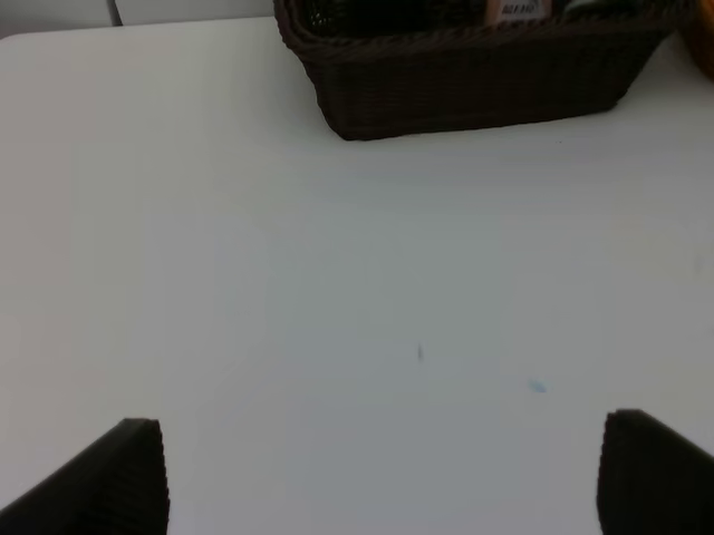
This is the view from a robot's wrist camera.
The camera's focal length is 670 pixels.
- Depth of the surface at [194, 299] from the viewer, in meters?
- 0.446m
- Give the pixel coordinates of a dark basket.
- [469, 73]
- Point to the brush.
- The camera can't see the brush from here.
